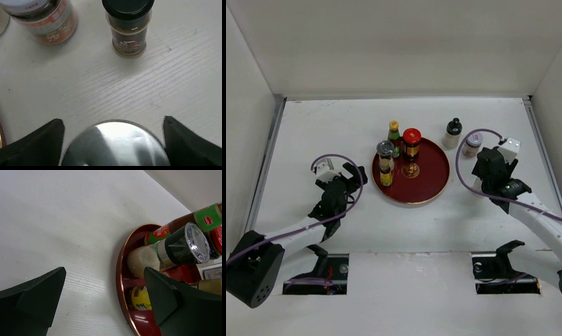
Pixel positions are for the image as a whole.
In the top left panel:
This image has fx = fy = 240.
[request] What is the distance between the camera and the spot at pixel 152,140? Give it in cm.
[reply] About 10.6 centimeters.
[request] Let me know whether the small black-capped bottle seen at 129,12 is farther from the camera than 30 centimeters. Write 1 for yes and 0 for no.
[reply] 0
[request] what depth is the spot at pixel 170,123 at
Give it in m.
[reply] About 0.129 meters.
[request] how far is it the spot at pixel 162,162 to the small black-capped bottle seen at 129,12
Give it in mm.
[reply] About 117 millimeters.
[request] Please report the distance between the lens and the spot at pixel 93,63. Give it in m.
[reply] About 0.285 meters.
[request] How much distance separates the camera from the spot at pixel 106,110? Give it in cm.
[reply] About 27.2 centimeters.
